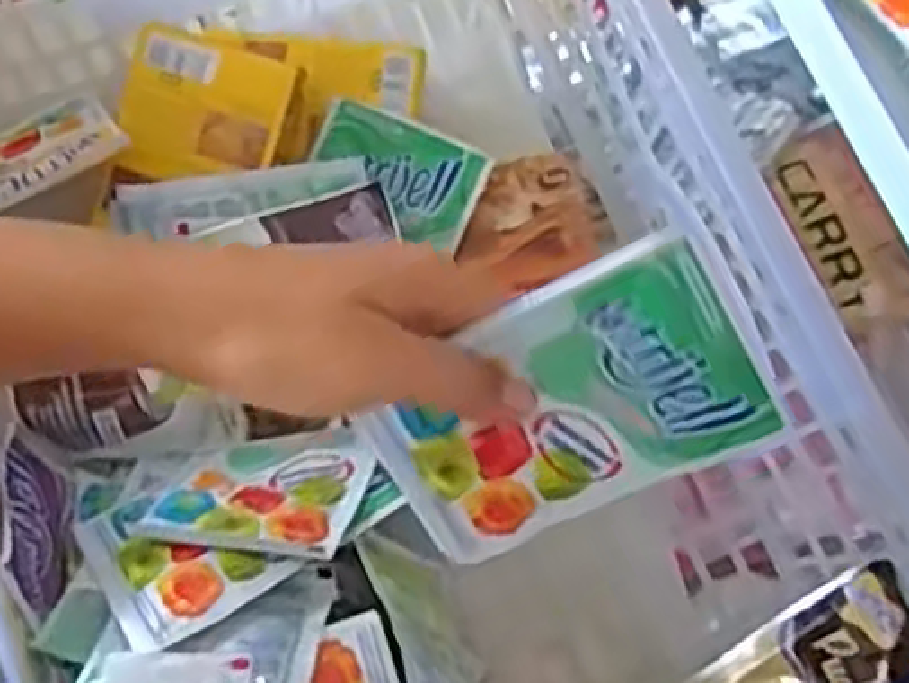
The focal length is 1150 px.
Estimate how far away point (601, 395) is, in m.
0.342
